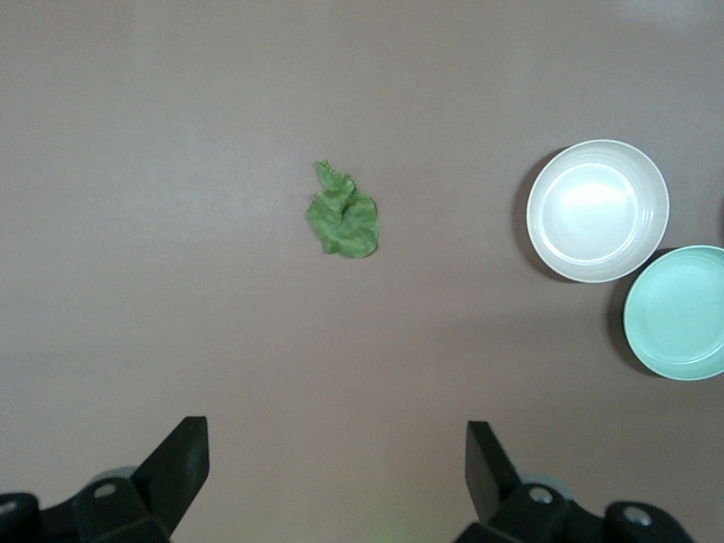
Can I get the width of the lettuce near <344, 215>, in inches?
3.9 in

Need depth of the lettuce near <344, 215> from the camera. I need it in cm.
62.9 cm

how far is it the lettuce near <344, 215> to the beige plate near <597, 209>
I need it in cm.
36.0 cm

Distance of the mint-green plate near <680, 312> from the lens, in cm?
64.2 cm

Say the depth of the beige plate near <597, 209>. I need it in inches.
24.4 in

